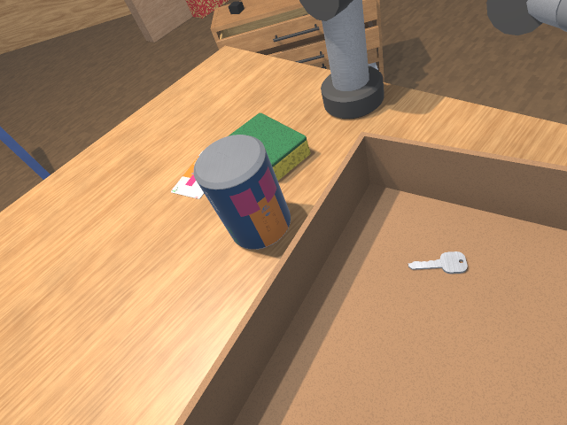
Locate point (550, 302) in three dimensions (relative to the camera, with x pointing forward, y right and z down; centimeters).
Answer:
(30.5, 21.9, 7.4)

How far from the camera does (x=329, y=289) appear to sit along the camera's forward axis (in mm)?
363

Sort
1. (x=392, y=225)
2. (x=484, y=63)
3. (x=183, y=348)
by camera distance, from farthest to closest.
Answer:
(x=484, y=63) → (x=392, y=225) → (x=183, y=348)

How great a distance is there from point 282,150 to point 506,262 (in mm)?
270

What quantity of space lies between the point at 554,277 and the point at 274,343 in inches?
9.72

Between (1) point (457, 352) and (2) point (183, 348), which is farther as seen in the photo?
(2) point (183, 348)

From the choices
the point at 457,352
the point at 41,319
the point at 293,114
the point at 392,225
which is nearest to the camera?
the point at 457,352

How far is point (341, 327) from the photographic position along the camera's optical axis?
33.7 cm

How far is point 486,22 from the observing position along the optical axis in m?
1.810

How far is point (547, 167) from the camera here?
30.1 centimetres

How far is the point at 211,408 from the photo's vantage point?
10.75 inches

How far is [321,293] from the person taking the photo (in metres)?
0.362

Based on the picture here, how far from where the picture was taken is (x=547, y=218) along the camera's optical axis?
13.35 inches

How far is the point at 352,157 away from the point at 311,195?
9.5 cm

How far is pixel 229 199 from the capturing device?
350mm

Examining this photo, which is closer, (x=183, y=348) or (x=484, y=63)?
(x=183, y=348)

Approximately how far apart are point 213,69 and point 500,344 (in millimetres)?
646

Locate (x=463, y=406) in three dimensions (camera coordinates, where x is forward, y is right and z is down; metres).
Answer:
(0.276, 0.134, 0.144)

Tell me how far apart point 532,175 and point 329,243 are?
0.187 meters

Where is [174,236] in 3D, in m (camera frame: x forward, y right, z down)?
(0.465, -0.137, 0.030)

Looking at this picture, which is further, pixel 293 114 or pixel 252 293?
pixel 293 114

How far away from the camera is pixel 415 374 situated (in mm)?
297

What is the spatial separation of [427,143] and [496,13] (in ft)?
0.670
